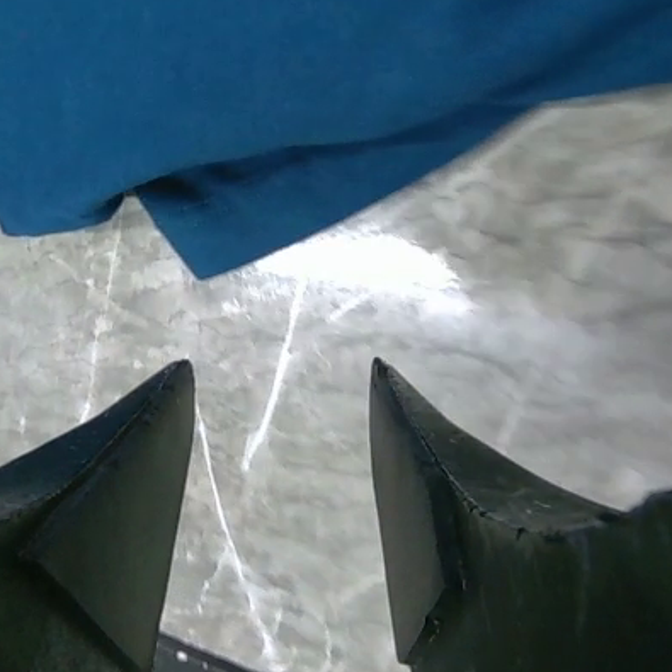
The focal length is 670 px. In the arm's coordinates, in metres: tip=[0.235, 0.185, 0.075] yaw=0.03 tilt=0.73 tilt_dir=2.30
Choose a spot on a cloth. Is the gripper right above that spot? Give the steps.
Cloth: at (249, 2)
Spot straight below the gripper: (394, 298)
Error right in the image ~ -0.044 m
Error up in the image ~ 0.083 m
Image right, in the arm's axes = (cos(yaw), sin(yaw)) = (cos(0.03), sin(0.03)) = (1.000, 0.030)
Image up, in the arm's axes = (-sin(yaw), cos(yaw)) = (-0.030, 1.000)
Move = error right * image right + error up * image up = -0.044 * (1.000, 0.030) + 0.083 * (-0.030, 1.000) = (-0.046, 0.082) m
Goal = tip + move = (0.235, 0.185) + (-0.046, 0.082) = (0.189, 0.267) m
Length of the move = sqrt((-0.046)**2 + 0.082**2) = 0.094 m
Lined up (within 0.02 m)? 0.094 >= 0.02, so no
